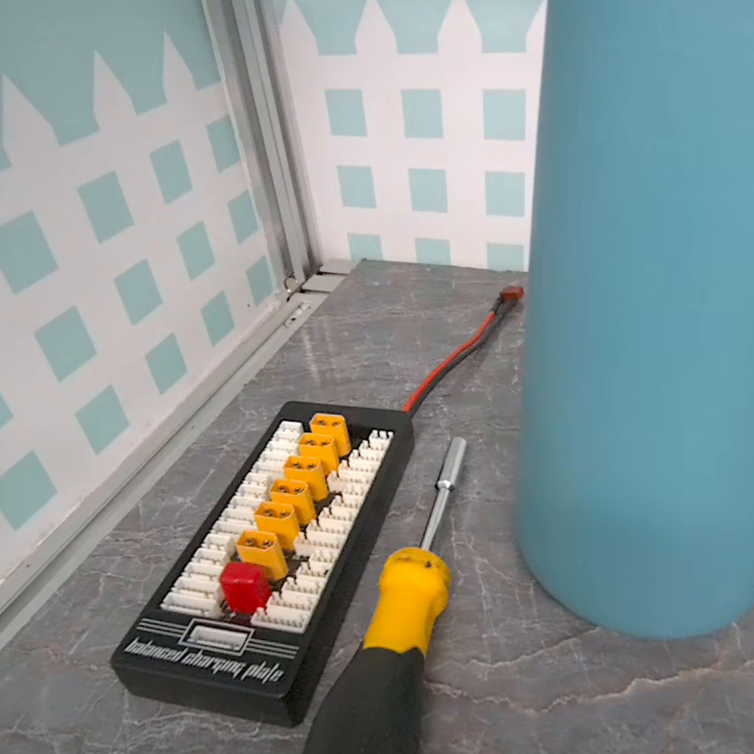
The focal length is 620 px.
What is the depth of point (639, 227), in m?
0.140
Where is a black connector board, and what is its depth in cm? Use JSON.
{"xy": [241, 665], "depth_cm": 20.3}
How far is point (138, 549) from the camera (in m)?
0.270
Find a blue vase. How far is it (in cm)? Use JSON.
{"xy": [723, 12], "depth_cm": 11.3}
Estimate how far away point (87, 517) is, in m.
0.344
